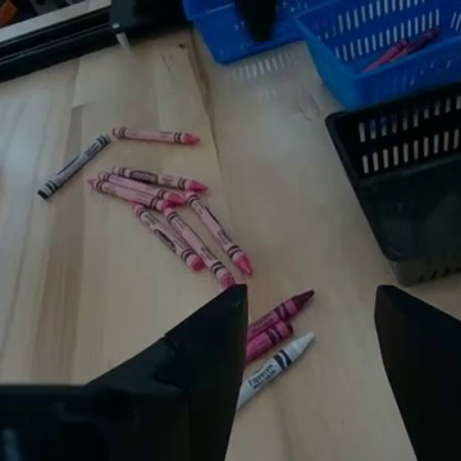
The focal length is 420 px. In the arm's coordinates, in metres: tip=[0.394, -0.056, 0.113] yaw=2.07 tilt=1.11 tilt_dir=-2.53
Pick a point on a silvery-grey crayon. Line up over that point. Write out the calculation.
Silvery-grey crayon: at (282, 360)
Where the gripper would land: (354, 437)
Error right in the image ≈ -0.031 m
Error up in the image ≈ 0.036 m
Image right, in the arm's axes = (cos(yaw), sin(yaw)) = (cos(2.07), sin(2.07)) = (-0.479, 0.878)
Image up, in the arm's axes = (-sin(yaw), cos(yaw)) = (-0.878, -0.479)
Move = error right × image right + error up × image up = -0.031 × (-0.479, 0.878) + 0.036 × (-0.878, -0.479) = (-0.017, -0.044) m
Target = tip + move = (0.394, -0.056) + (-0.017, -0.044) = (0.377, -0.100) m
Length of the move = √((-0.017)² + (-0.044)²) = 0.047 m
Lined up already (within 0.02 m)? 0.047 ≥ 0.02, so no
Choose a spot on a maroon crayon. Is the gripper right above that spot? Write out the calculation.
Maroon crayon: at (284, 311)
Where the gripper would land: (354, 437)
Error right in the image ≈ -0.029 m
Error up in the image ≈ 0.064 m
Image right, in the arm's axes = (cos(yaw), sin(yaw)) = (cos(2.07), sin(2.07)) = (-0.479, 0.878)
Image up, in the arm's axes = (-sin(yaw), cos(yaw)) = (-0.878, -0.479)
Move = error right × image right + error up × image up = -0.029 × (-0.479, 0.878) + 0.064 × (-0.878, -0.479) = (-0.042, -0.056) m
Target = tip + move = (0.394, -0.056) + (-0.042, -0.056) = (0.352, -0.112) m
Length of the move = √((-0.042)² + (-0.056)²) = 0.070 m
Lined up (within 0.02 m)? 0.070 ≥ 0.02, so no
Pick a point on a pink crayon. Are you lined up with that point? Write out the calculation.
Pink crayon: at (186, 231)
Where the gripper would land: (354, 437)
Error right in the image ≈ -0.096 m
Error up in the image ≈ 0.133 m
Image right, in the arm's axes = (cos(yaw), sin(yaw)) = (cos(2.07), sin(2.07)) = (-0.479, 0.878)
Image up, in the arm's axes = (-sin(yaw), cos(yaw)) = (-0.878, -0.479)
Move = error right × image right + error up × image up = -0.096 × (-0.479, 0.878) + 0.133 × (-0.878, -0.479) = (-0.071, -0.148) m
Target = tip + move = (0.394, -0.056) + (-0.071, -0.148) = (0.323, -0.204) m
Length of the move = √((-0.071)² + (-0.148)²) = 0.164 m
Lined up (within 0.02 m)? 0.164 ≥ 0.02, so no
